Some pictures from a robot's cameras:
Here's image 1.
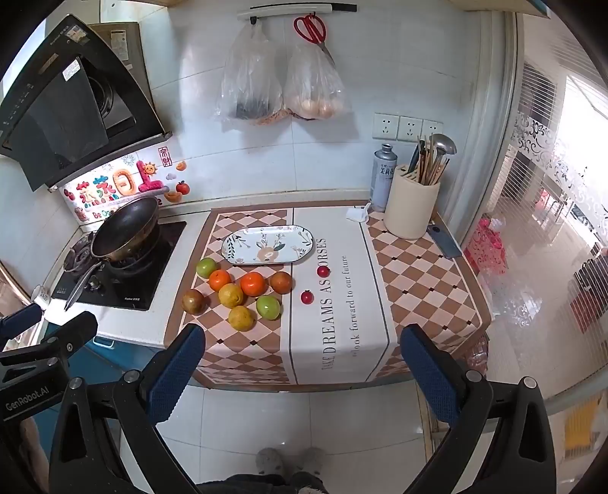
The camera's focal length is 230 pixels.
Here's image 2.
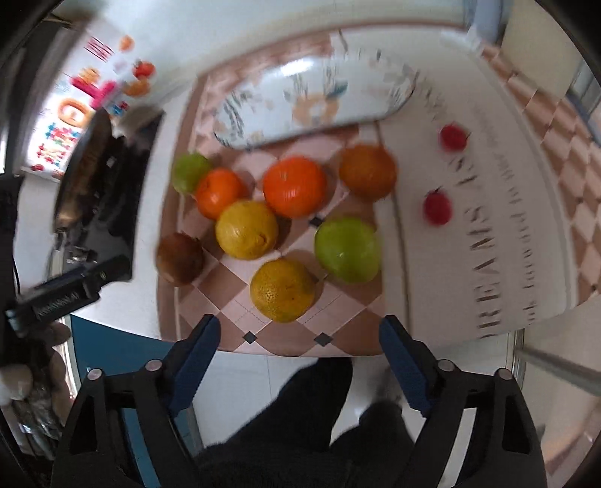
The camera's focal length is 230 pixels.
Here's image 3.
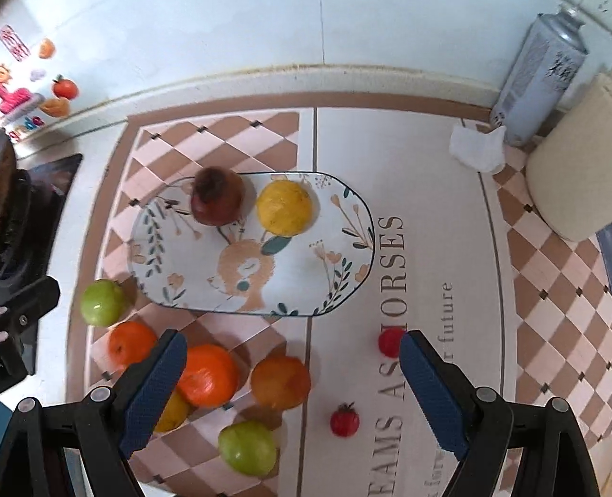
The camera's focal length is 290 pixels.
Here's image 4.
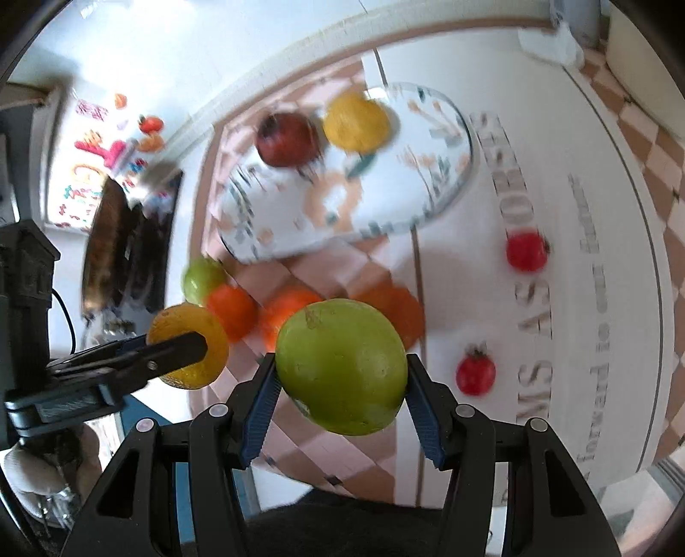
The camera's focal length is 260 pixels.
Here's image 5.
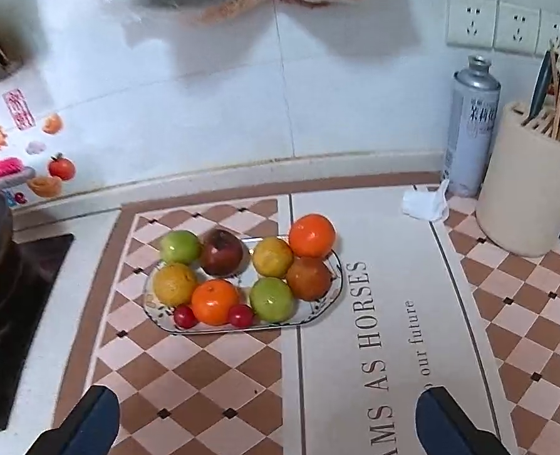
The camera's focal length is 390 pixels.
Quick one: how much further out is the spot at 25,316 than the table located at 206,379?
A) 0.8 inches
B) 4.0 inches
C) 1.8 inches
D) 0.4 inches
B) 4.0 inches
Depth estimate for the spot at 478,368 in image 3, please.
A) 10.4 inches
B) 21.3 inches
A) 10.4 inches
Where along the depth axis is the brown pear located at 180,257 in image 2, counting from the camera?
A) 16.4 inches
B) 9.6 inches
B) 9.6 inches
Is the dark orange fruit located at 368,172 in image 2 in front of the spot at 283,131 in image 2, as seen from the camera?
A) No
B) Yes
B) Yes
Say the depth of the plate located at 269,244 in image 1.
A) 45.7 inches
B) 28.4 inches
B) 28.4 inches
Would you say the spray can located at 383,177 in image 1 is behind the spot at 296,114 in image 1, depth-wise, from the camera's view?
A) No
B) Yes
B) Yes
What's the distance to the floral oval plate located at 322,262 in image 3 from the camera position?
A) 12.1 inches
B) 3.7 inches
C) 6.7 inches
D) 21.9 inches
A) 12.1 inches
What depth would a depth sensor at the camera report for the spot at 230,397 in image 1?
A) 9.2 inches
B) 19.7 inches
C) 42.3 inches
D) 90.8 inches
C) 42.3 inches
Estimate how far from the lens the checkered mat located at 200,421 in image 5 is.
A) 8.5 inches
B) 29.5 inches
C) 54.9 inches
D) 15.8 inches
D) 15.8 inches
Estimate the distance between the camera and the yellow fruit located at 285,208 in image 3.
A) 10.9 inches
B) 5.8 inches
A) 10.9 inches
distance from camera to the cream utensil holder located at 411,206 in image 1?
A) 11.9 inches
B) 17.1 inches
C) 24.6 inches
C) 24.6 inches
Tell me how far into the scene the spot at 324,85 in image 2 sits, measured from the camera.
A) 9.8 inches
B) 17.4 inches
A) 9.8 inches
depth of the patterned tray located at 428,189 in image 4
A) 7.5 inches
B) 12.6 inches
A) 7.5 inches
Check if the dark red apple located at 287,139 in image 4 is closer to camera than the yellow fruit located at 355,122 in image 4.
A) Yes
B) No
B) No
